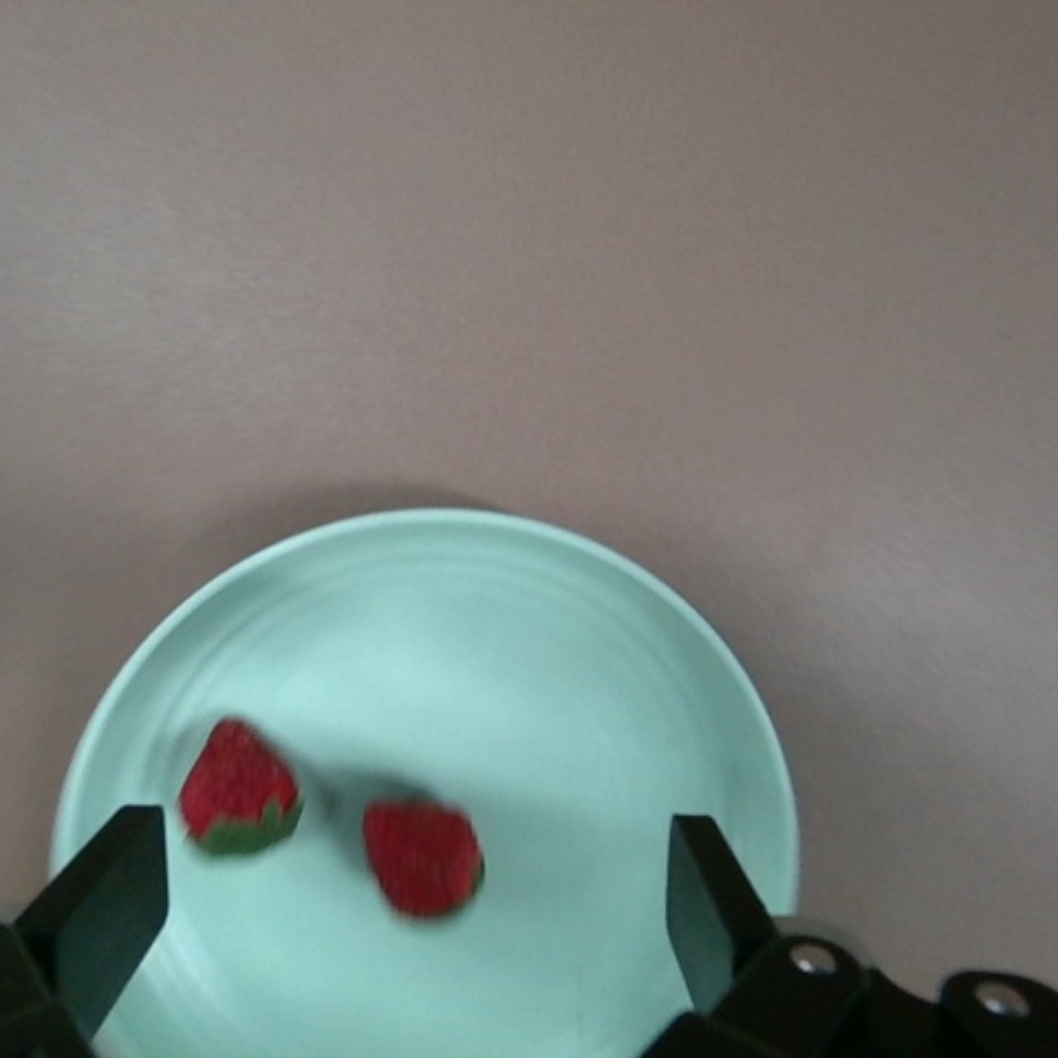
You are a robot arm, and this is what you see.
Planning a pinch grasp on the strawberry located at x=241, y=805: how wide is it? about 3.0 centimeters
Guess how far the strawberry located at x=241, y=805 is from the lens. about 22.0 centimeters
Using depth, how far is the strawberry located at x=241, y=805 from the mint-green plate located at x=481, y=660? about 7.6 centimeters
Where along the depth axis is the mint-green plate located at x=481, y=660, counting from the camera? about 24.6 centimeters
